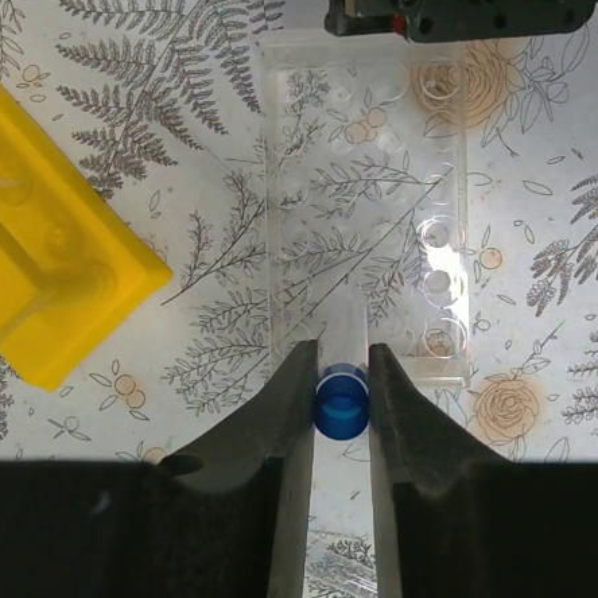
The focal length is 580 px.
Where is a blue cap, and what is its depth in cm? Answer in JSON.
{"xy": [340, 399], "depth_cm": 13.3}
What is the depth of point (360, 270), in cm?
24.8
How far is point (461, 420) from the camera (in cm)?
25.0
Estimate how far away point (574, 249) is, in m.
0.242
